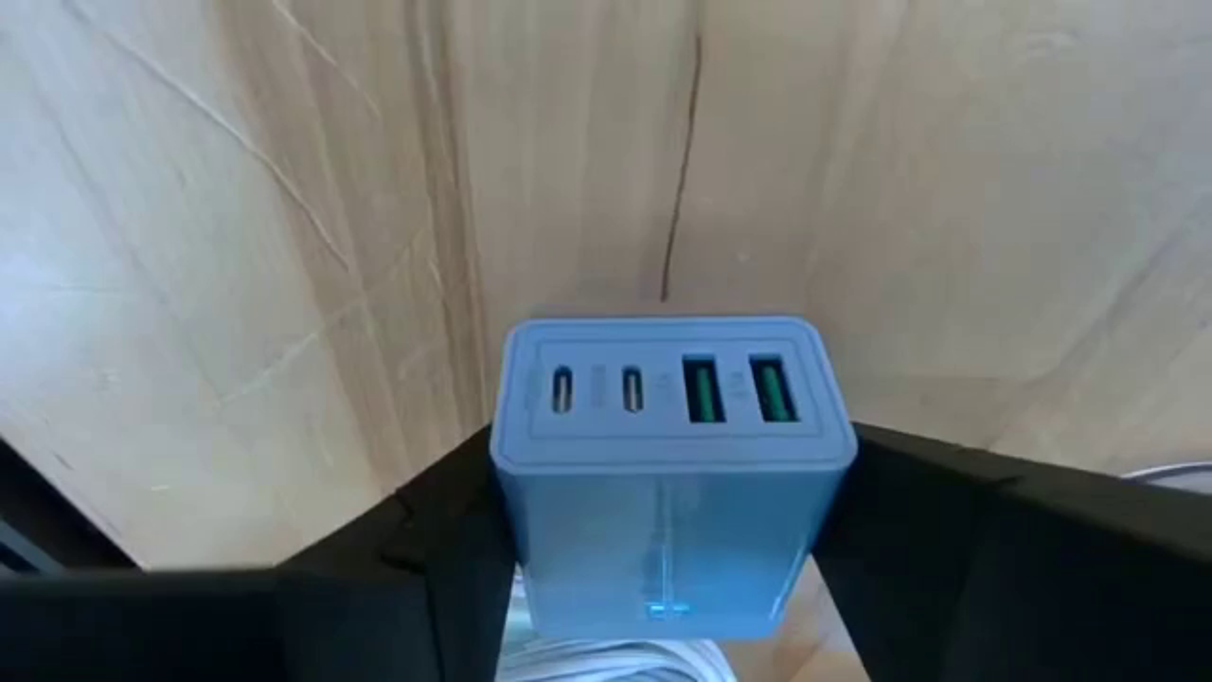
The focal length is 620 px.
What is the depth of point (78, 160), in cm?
7.4
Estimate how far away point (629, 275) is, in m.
0.09
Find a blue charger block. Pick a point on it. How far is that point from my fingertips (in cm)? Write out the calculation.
Where the fingertips would meet: at (663, 443), depth ≈ 10.9 cm
Blue charger block: at (663, 465), depth ≈ 7.4 cm
Ahead = object depth - fingertip depth = 7.4 - 10.9 = -3.5 cm
Right of the fingertips ≈ -0.3 cm
Down from the fingertips ≈ -0.3 cm
Total distance = √(ahead² + right² + down²) = √((-3.5)² + (-0.3)² + (-0.3)²) = 3.5 cm
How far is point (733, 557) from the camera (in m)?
0.09
